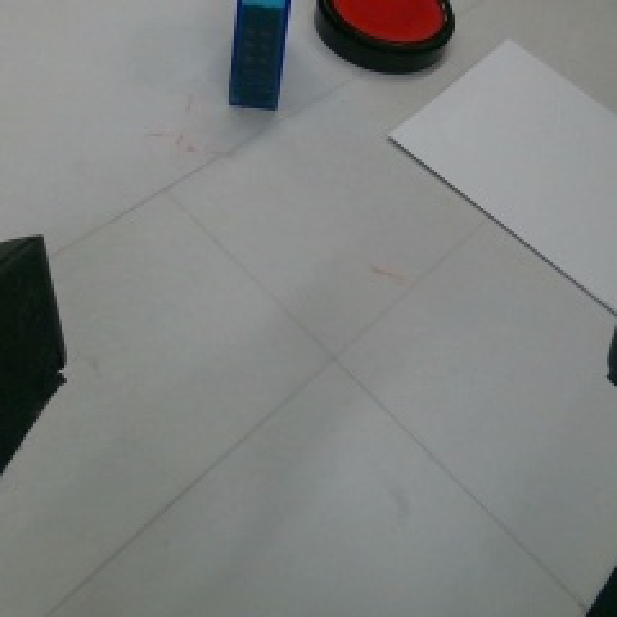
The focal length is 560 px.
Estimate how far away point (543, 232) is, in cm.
23.1
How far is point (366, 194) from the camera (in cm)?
22.6
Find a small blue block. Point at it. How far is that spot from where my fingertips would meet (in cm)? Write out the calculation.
Where the fingertips would meet: at (322, 284), depth ≈ 10.8 cm
Small blue block: at (258, 50), depth ≈ 21.9 cm
Forward = object depth − fingertip depth = 21.9 − 10.8 = 11.1 cm
Right of the fingertips ≈ -2.0 cm
Down from the fingertips ≈ -9.7 cm
Straight-line distance = √(forward² + right² + down²) = √(11.1² + (-2.0)² + (-9.7)²) = 14.9 cm
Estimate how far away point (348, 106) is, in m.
0.248
